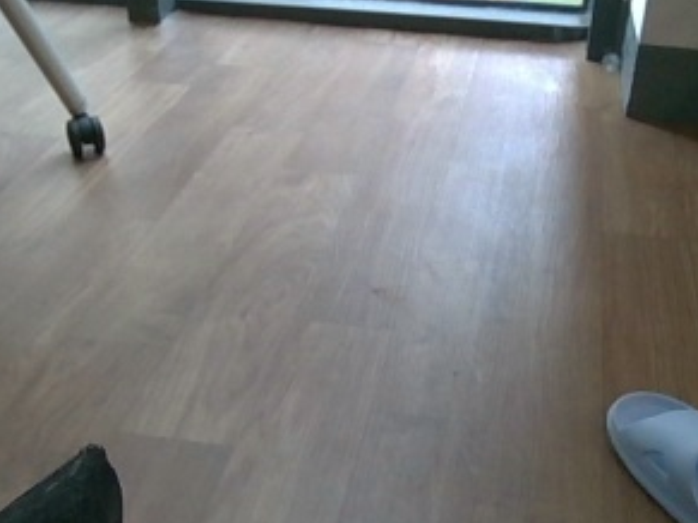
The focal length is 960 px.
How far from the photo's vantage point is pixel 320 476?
31.30 inches

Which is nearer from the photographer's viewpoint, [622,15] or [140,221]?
[140,221]

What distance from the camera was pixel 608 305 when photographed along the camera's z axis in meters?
1.004

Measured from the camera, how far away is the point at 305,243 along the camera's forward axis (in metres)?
1.136

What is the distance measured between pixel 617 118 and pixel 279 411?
0.809 meters

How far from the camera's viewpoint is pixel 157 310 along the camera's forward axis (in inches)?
40.21

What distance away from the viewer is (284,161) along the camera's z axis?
133.5cm

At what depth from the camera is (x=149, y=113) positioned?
1492mm

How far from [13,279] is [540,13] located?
115.4 cm

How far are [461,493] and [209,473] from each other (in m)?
0.210

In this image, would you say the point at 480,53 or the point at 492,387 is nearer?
the point at 492,387

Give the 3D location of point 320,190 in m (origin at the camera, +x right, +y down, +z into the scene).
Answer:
(-0.036, -0.091, 1.253)

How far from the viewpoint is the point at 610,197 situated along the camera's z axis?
1.216m

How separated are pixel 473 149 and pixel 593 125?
0.204m

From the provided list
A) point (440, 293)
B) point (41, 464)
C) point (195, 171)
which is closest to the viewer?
point (41, 464)

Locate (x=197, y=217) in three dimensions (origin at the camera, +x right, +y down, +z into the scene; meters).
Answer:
(-0.186, -0.055, 1.204)

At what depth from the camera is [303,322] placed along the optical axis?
994 millimetres

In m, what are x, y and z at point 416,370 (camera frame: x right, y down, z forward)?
(0.065, 0.105, 0.916)

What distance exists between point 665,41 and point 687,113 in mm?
113

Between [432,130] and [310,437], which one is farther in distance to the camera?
[432,130]

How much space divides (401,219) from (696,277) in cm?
35.7

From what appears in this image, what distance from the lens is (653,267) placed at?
3.506 ft

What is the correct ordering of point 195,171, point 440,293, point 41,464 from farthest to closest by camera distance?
1. point 195,171
2. point 440,293
3. point 41,464
